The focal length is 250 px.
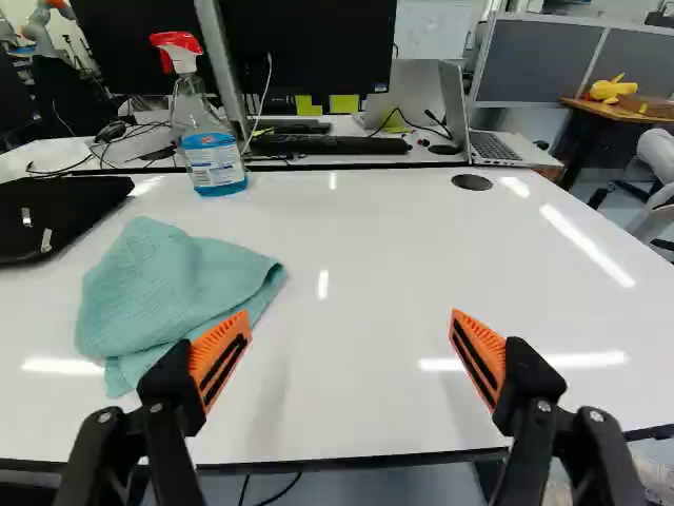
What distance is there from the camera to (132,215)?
1.551 feet

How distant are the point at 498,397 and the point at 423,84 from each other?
980 mm

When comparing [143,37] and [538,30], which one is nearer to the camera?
[143,37]

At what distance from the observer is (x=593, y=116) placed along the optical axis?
5.841 feet

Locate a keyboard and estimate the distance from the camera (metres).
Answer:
[332,146], 0.696 metres

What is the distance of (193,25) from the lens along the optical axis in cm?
44.9

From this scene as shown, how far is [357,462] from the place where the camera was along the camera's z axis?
18.6 centimetres

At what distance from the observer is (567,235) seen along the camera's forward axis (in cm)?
41.9

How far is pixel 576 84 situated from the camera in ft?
4.71

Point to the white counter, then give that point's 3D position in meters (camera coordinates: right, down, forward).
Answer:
(368,254), at (0.033, -0.012, 0.379)

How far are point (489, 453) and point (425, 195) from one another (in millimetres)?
454

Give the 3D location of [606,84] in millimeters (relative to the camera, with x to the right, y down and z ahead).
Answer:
(1635, -1116, 1509)

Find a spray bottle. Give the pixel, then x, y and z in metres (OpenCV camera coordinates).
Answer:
(211, 143), at (-0.253, -0.221, 0.468)

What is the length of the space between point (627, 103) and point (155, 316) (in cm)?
257.2

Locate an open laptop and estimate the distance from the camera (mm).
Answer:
[494, 148], 712 mm

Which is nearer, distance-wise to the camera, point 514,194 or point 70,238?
point 70,238

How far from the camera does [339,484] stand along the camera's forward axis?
0.68m

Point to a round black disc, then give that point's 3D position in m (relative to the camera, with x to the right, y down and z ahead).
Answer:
[472, 181], at (0.293, -0.187, 0.584)

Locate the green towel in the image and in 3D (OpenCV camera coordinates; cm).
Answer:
[174, 290], at (-19.2, 3.1, 28.0)

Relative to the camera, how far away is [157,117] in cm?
61.4

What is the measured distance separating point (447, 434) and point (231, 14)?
70.5 cm

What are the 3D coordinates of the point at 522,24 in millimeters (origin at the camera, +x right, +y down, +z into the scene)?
(876, -1178, 1203)

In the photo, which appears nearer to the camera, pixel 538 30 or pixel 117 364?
pixel 117 364
